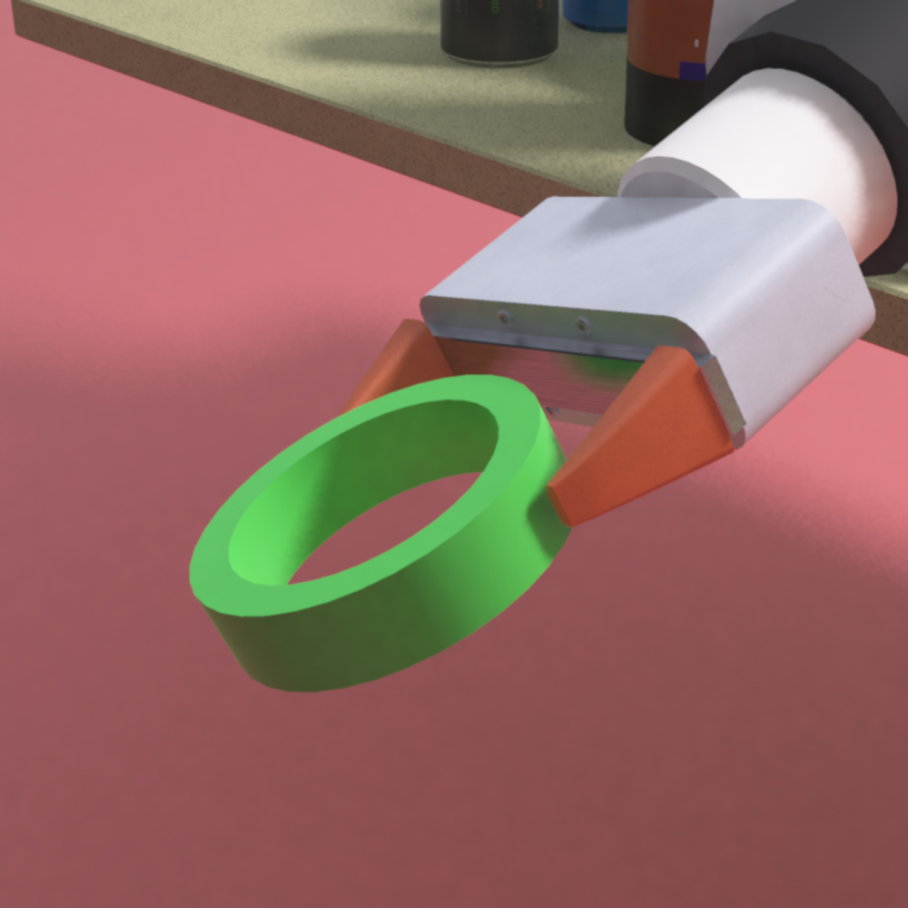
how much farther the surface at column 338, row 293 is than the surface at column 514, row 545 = 82 inches
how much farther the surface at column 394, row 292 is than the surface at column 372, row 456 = 79 inches
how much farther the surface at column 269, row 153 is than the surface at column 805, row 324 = 101 inches
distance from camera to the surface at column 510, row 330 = 20 inches
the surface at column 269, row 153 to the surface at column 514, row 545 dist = 105 inches
